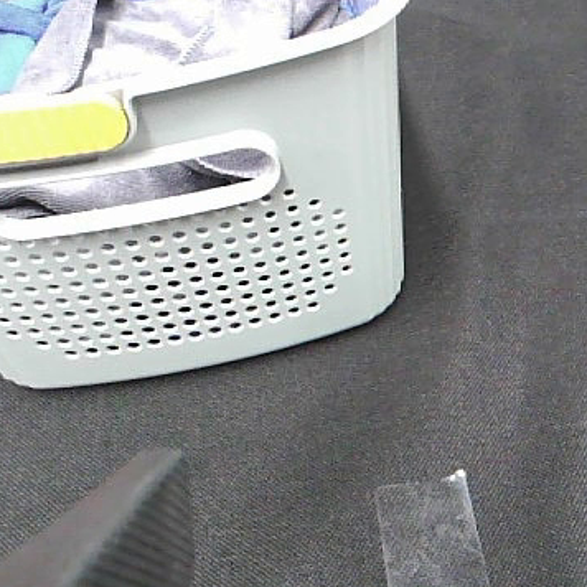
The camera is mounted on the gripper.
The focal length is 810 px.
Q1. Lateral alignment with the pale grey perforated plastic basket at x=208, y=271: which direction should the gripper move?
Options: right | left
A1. left

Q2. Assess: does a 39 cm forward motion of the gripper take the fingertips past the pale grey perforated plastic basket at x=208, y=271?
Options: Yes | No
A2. Yes

